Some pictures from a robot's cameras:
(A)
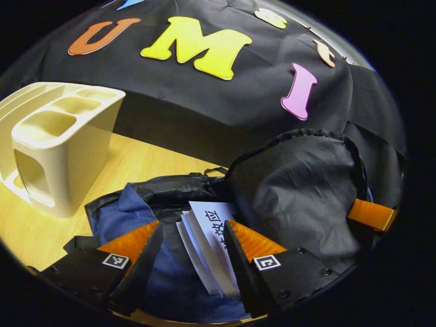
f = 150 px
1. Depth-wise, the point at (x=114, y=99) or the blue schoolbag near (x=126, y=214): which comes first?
The blue schoolbag near (x=126, y=214)
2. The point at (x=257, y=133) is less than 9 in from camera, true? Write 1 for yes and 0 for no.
0
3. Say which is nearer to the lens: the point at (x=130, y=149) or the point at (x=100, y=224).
The point at (x=100, y=224)
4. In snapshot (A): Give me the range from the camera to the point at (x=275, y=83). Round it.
17 in
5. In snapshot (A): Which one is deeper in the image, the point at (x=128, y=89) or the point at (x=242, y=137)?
The point at (x=242, y=137)
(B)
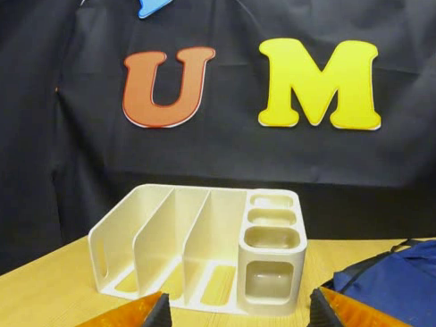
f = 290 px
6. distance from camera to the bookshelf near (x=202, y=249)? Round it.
20 in
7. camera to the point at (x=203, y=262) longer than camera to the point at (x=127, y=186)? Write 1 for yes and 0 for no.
0
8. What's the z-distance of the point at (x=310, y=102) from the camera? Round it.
29 in
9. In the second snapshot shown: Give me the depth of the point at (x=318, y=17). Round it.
28 in
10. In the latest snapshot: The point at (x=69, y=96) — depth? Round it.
34 in
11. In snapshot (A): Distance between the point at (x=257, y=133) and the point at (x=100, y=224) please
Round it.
21 in
